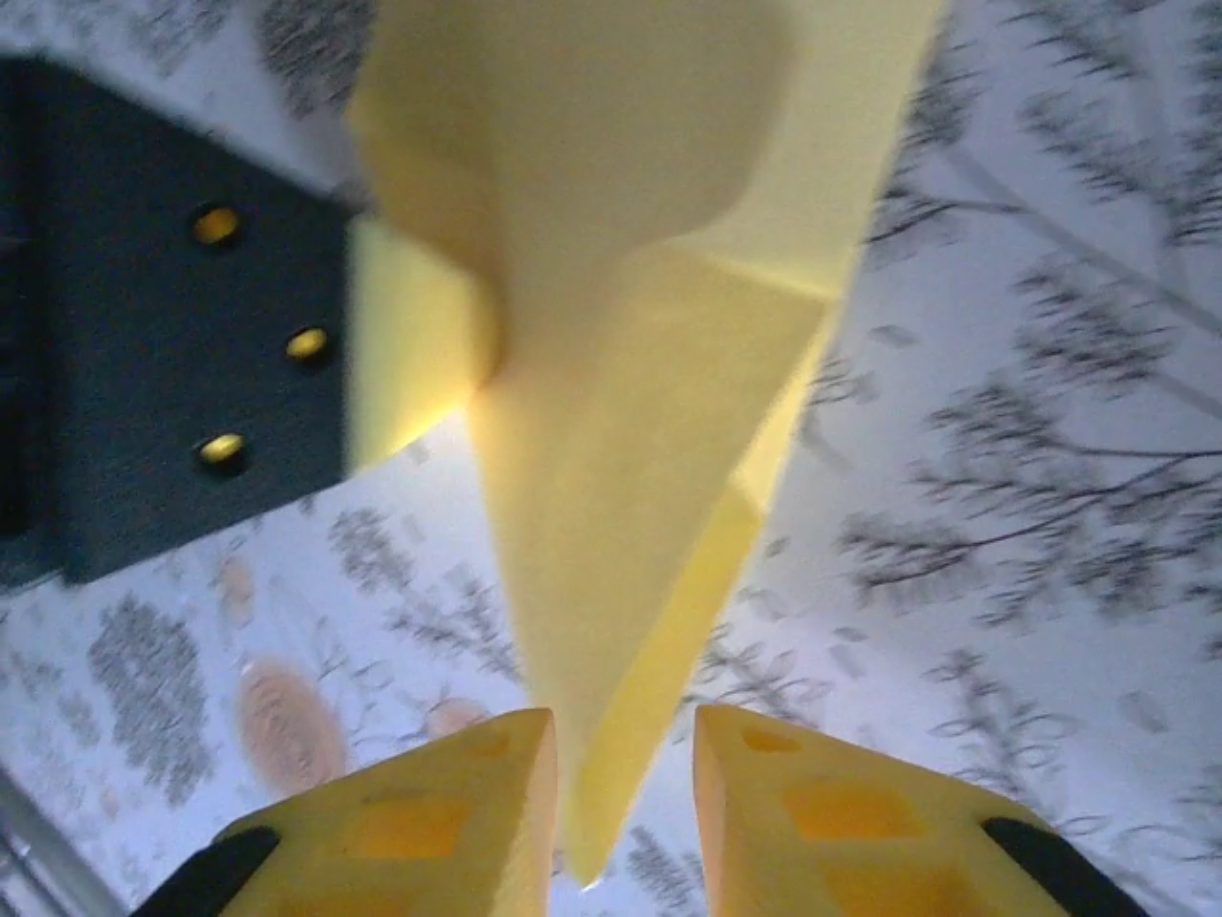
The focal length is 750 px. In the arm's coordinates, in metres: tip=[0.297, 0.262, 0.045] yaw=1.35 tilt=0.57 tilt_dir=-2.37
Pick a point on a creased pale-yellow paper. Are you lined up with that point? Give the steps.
Creased pale-yellow paper: at (652, 172)
Going straight down, the gripper lands at: (698, 670)
Offset right in the image ≈ -0.011 m
Offset up in the image ≈ 0.074 m
Image right, in the arm's axes = (cos(yaw), sin(yaw)) = (cos(1.35), sin(1.35)) = (0.219, 0.976)
Image up, in the arm's axes = (-sin(yaw), cos(yaw)) = (-0.976, 0.219)
Move = offset right × image right + offset up × image up = -0.011 × (0.219, 0.976) + 0.074 × (-0.976, 0.219) = (-0.075, 0.005) m
New position = tip + move = (0.297, 0.262) + (-0.075, 0.005) = (0.222, 0.267) m
Distance to move = √((-0.075)² + 0.005²) = 0.075 m
Lined up (within 0.02 m)? 0.075 ≥ 0.02, so no
